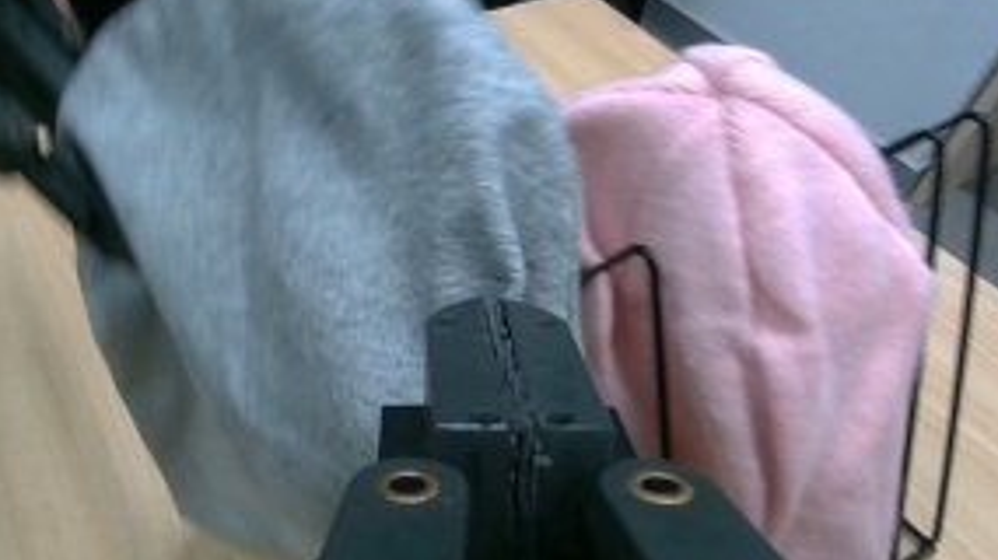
the pink cloth seen at column 733, row 173 real width (cm) = 7.4
the pink cloth seen at column 733, row 173 len (cm) = 15.3
farther from lens, the pink cloth seen at column 733, row 173 or the grey cloth seen at column 309, row 117 = pink cloth
